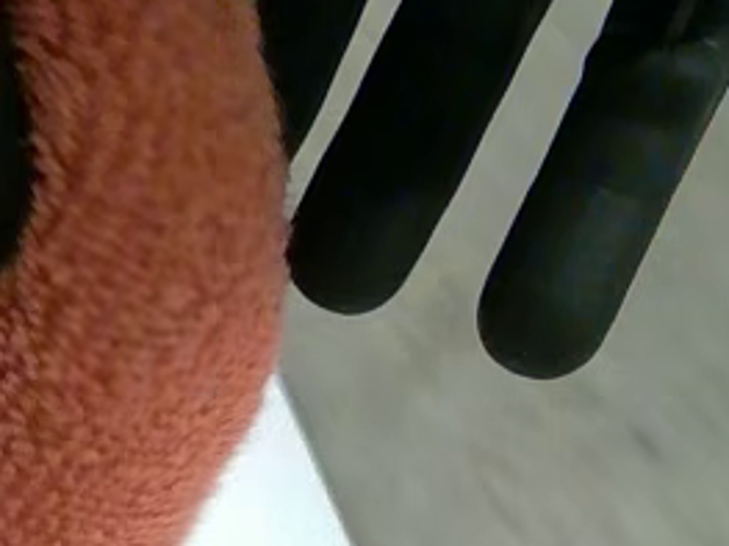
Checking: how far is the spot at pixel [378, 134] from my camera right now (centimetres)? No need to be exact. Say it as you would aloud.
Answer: fourteen centimetres
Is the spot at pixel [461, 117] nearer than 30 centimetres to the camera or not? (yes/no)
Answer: yes
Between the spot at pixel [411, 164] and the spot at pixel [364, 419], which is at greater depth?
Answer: the spot at pixel [364, 419]
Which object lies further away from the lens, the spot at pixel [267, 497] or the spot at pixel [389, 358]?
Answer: the spot at pixel [389, 358]
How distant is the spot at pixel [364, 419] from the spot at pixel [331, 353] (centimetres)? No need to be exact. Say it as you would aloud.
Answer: four centimetres
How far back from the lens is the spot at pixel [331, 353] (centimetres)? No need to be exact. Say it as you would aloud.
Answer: sixty-four centimetres
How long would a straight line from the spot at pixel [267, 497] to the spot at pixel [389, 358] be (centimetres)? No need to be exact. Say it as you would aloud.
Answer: twelve centimetres
